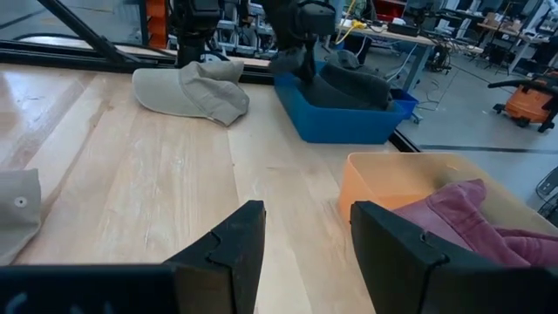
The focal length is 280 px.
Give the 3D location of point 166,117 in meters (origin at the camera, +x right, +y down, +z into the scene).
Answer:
(-0.187, -0.067, 0.459)

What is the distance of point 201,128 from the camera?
1.470ft

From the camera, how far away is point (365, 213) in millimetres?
90

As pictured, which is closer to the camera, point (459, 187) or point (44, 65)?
point (459, 187)

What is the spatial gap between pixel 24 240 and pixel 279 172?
27.1 centimetres

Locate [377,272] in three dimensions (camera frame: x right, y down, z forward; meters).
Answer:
(0.029, 0.034, 0.083)

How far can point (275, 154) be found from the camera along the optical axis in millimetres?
426

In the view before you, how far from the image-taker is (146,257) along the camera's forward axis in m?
0.254

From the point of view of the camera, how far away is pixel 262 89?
62.6cm

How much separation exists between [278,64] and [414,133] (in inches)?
99.65

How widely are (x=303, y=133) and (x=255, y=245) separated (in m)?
0.396

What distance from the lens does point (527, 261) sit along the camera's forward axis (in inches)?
10.30

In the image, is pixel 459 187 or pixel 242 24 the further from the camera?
pixel 242 24

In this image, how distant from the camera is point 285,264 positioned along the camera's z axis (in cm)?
27.5

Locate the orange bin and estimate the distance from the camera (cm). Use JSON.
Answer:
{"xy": [393, 179], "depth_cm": 37.7}

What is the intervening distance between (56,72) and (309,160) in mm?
490

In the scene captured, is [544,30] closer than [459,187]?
No

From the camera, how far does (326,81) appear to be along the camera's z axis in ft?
1.765
